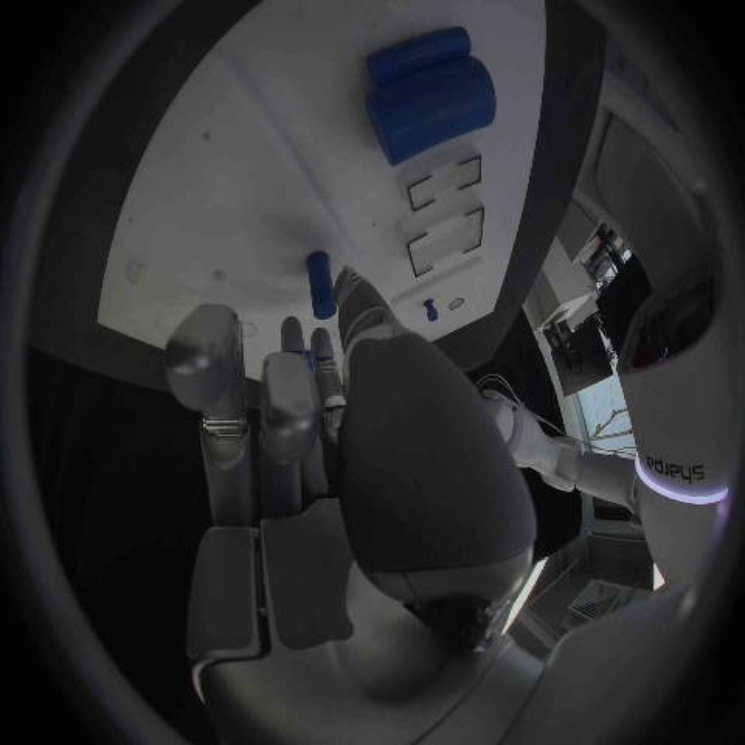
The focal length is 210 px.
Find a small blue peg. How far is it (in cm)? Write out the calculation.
Position in the image: (322, 283)
Endpoints: (316, 252), (325, 318)
Size in the image = √((325 - 316)² + (318 - 252)²) = 67 px
Real size ≈ 4.1 cm
Depth = focal length × real size / size in the image = 210 × 4.1 / 67 = 12.9 cm
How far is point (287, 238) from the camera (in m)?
0.12
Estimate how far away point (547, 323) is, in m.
1.27
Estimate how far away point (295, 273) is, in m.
0.15
